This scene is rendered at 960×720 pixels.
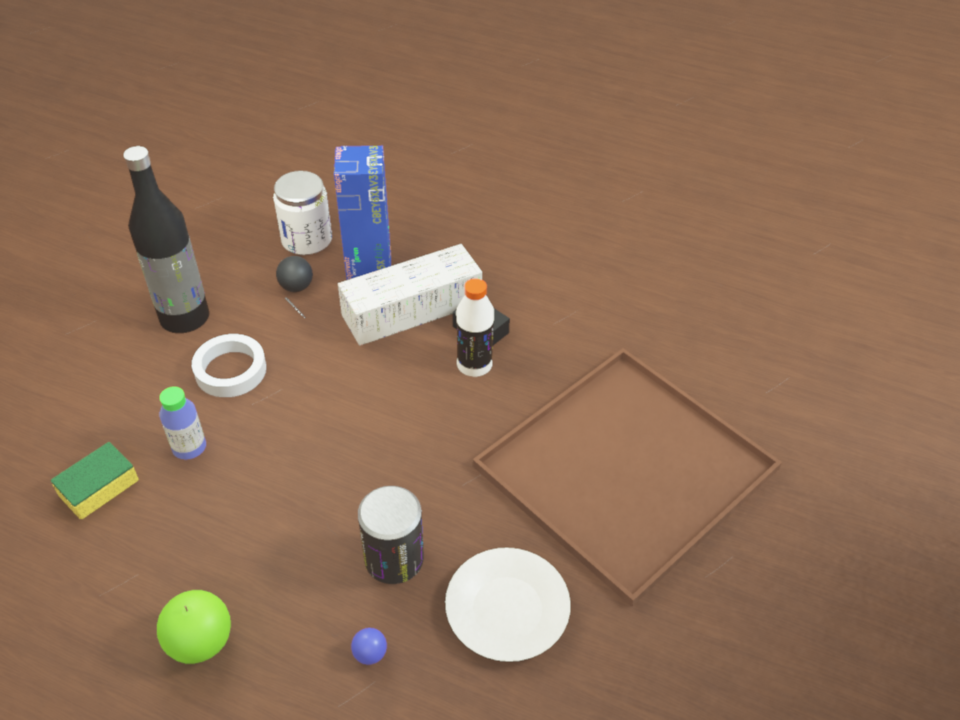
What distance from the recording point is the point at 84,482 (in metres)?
1.248

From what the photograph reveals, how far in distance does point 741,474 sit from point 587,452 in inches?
8.15

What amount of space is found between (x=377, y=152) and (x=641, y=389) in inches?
20.32

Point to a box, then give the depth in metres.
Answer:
(406, 294), 1.441 metres

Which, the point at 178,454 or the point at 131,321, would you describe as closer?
the point at 178,454

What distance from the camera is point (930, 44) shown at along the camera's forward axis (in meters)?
2.074

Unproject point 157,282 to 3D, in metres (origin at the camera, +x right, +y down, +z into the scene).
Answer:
(-0.463, -0.111, 1.399)

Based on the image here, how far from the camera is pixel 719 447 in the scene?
133.8 cm

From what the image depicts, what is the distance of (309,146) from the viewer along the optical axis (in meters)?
1.801

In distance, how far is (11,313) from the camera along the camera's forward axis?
150.0 centimetres

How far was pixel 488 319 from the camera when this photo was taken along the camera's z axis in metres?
1.349

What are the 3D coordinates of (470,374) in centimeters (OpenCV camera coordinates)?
(-1.4, 2.1, 142.3)

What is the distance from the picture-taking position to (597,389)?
1.407m

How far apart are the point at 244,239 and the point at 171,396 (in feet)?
1.457

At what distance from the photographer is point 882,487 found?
4.267 ft

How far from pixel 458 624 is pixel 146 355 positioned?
2.103 feet

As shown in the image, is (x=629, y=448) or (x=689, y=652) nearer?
(x=689, y=652)

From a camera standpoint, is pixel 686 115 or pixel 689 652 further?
pixel 686 115
